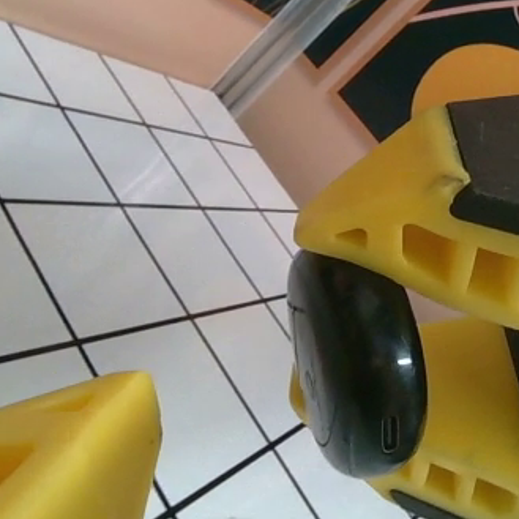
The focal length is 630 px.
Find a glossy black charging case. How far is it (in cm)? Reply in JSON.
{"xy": [355, 362], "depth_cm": 11.2}
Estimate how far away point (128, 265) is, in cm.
41.5
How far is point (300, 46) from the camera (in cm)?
82.3
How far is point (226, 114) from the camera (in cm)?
76.5
